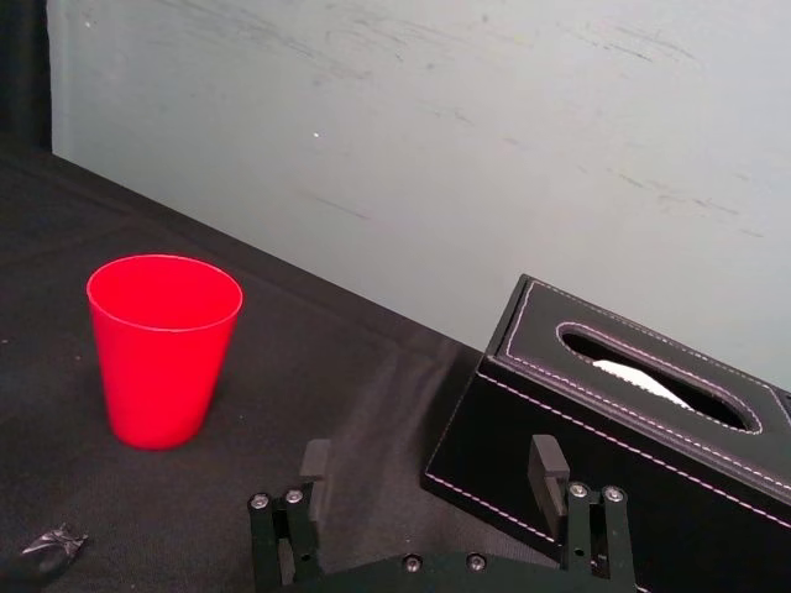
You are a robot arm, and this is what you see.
The small dark scrap is at a depth of nineteen centimetres.
The object referred to as the red cup is roughly nine centimetres long.
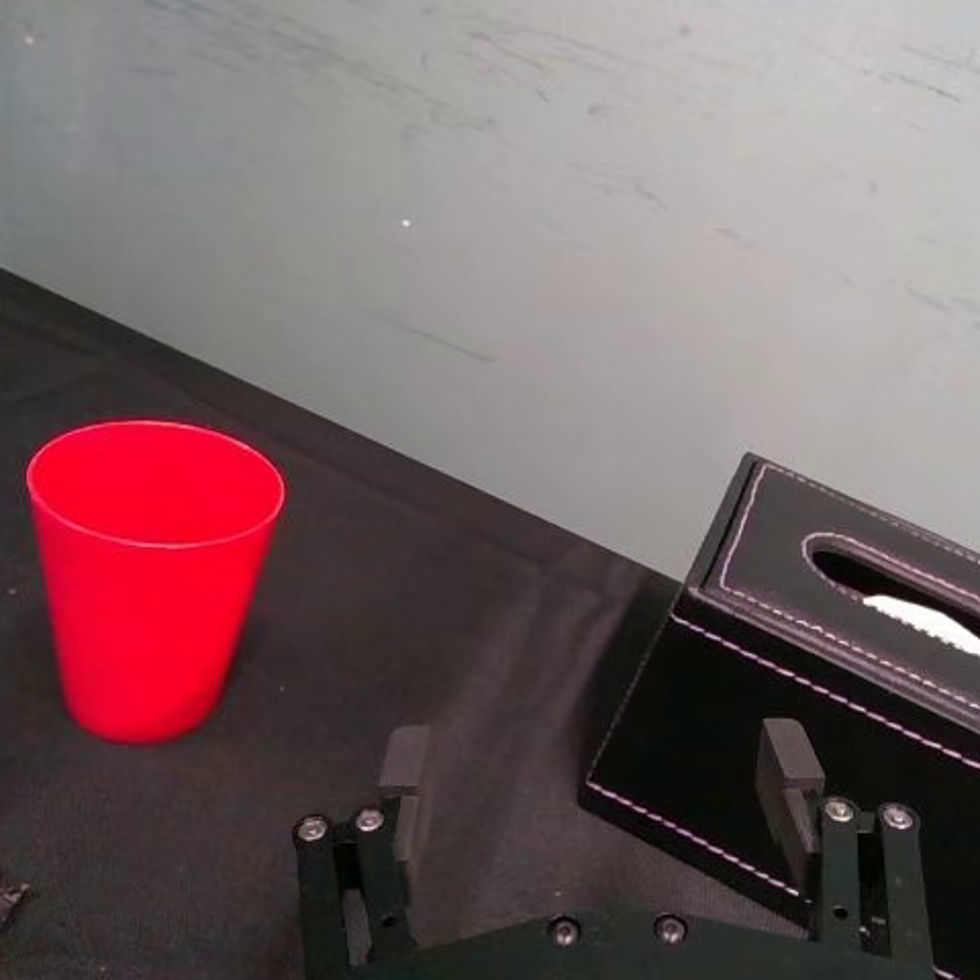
The red cup is at a depth of twenty centimetres.
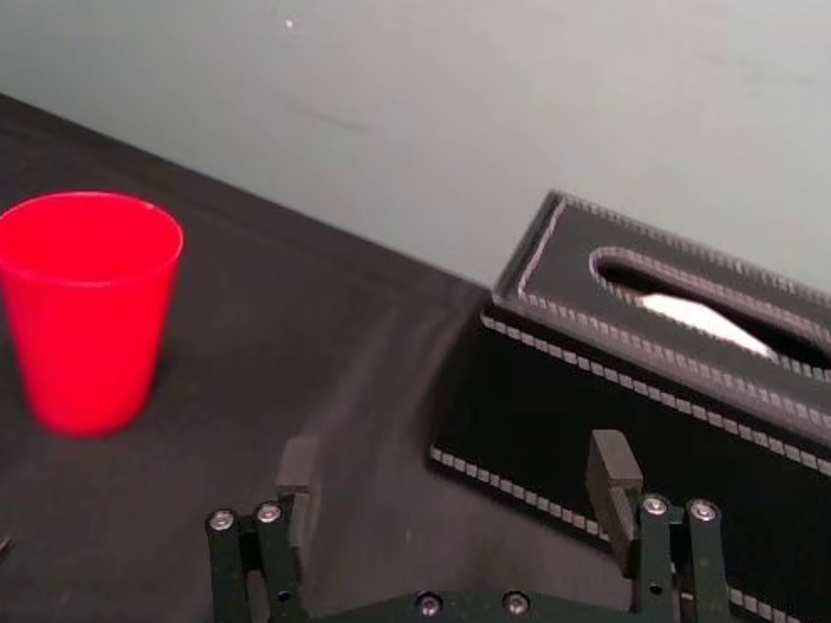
The red cup is at a depth of twenty-two centimetres.
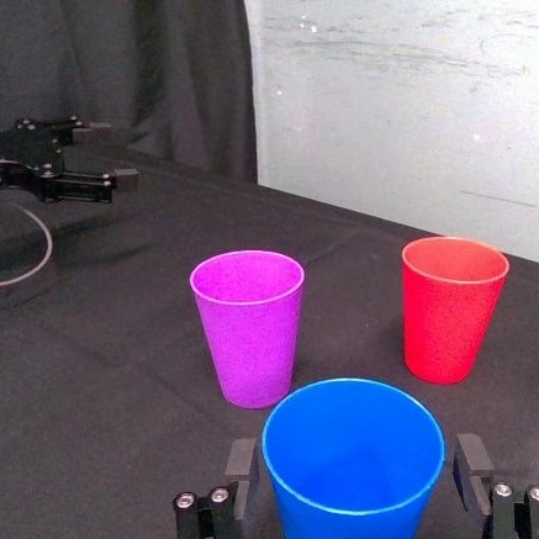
The blue cup at (352, 449) is at a depth of twenty centimetres.
